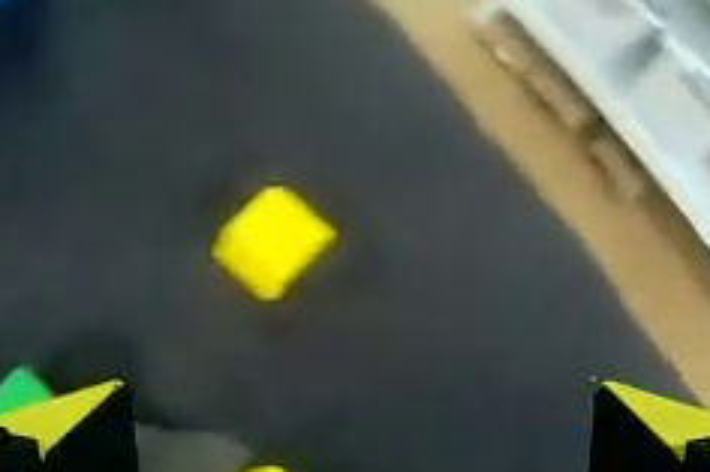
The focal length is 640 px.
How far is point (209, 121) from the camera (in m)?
0.30
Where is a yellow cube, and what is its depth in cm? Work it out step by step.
Pixel: (278, 236)
Edges: (241, 212), (302, 270)
Size in the image = sqrt((302 - 241)**2 + (270 - 212)**2) = 84 px
Actual size ~ 3.4 cm
Distance from the camera = focal length * actual size / size in the image = 640 * 3.4 / 84 = 25.9 cm
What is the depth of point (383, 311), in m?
0.28
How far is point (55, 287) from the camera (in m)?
0.23
